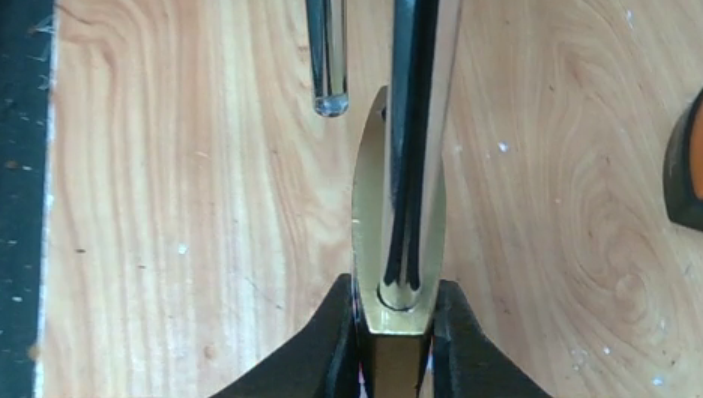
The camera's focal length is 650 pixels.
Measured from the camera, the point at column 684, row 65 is 21.7 cm away.
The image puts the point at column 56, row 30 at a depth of 22.8 cm.
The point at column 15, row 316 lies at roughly 19.4 cm from the camera.
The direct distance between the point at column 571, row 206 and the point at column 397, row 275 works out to 11.3 cm.
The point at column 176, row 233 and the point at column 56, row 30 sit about 8.7 cm from each other.
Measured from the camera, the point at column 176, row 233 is 19.5 cm away.
